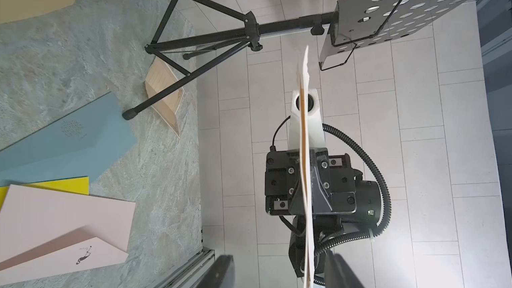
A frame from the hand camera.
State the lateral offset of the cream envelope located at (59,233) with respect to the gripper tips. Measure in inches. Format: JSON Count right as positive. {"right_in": -13}
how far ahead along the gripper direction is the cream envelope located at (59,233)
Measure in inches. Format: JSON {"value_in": 7}
